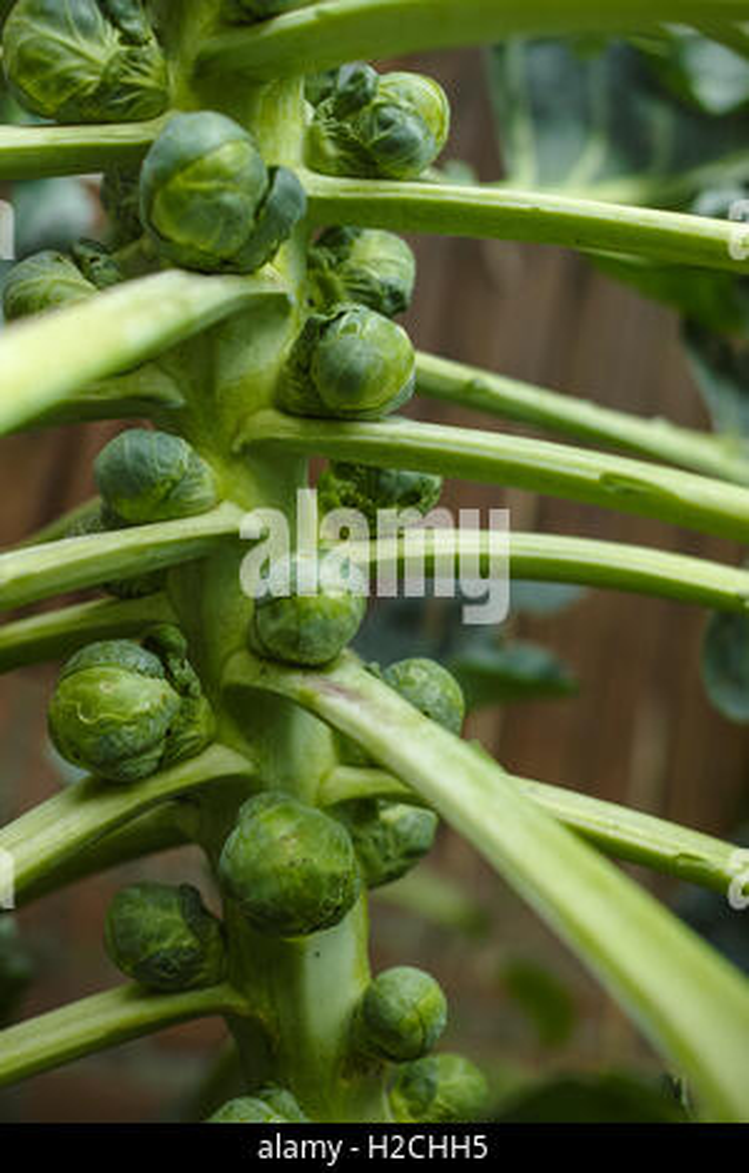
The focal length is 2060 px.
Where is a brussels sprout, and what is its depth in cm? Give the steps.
Location: (215, 195)
Opposite edges: (156, 141), (275, 250)
Size in the image = √((275 - 156)² + (250 - 141)²) = 161 px
Physical size ≈ 3.6 cm
Depth = focal length × physical size / size in the image = 2060 × 3.6 / 161 = 46.1 cm
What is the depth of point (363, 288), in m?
0.516
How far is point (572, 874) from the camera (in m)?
0.398
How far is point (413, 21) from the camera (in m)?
0.445
